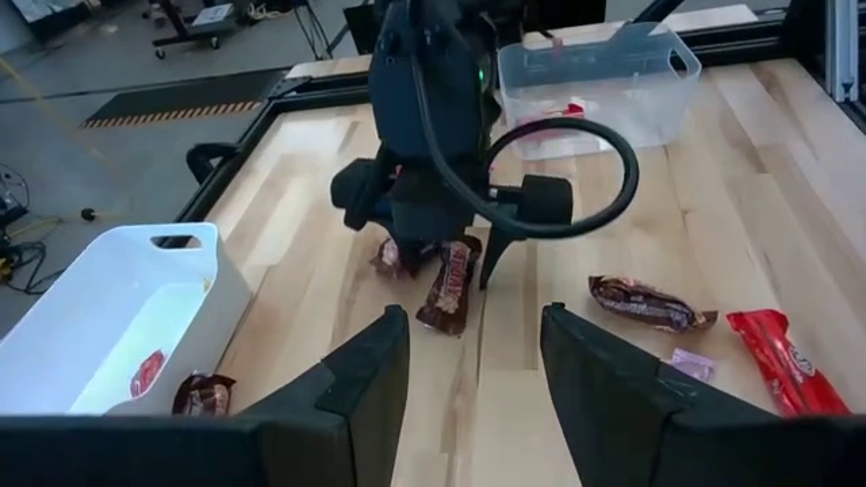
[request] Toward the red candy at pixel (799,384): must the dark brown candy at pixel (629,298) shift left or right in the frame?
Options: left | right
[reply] right
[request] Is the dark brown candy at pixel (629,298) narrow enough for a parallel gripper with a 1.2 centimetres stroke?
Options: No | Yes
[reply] No
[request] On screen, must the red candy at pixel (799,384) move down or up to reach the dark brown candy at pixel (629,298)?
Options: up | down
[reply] up
